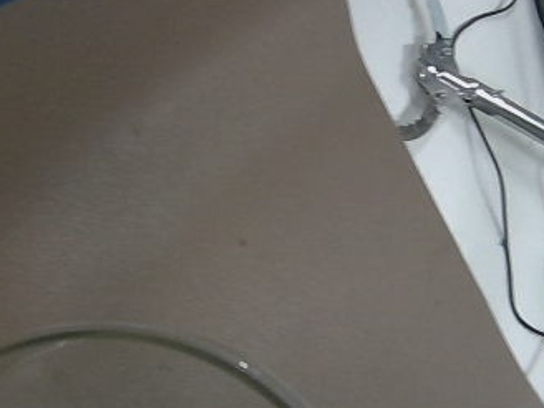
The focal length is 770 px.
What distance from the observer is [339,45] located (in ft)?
1.175

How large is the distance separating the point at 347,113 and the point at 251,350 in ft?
0.397

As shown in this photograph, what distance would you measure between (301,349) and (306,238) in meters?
0.046

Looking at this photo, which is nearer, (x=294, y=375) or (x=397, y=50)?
(x=294, y=375)

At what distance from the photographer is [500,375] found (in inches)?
15.73

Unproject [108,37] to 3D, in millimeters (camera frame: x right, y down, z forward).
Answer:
(-58, -59, 278)

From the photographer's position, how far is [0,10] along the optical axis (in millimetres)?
253

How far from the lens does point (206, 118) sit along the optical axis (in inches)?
11.83

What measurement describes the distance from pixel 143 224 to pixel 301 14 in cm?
13.0

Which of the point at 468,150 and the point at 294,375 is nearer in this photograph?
the point at 294,375

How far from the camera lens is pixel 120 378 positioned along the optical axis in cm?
25.5

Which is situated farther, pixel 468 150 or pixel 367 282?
pixel 468 150

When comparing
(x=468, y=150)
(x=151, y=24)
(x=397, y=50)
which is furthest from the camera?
(x=468, y=150)

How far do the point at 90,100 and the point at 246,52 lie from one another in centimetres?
7.8

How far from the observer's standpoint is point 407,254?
0.366m

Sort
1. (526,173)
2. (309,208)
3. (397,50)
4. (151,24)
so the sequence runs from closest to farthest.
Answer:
(151,24) < (309,208) < (397,50) < (526,173)

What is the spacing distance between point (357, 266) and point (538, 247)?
0.369 meters

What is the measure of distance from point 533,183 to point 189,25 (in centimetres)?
45.5

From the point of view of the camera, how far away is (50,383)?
240 mm

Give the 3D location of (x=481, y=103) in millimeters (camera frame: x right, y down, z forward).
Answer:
(165, -79, 595)

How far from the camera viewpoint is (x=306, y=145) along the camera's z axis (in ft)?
1.097

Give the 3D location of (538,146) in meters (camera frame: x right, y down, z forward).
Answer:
(0.243, -0.052, 0.687)

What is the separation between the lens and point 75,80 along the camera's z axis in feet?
0.872
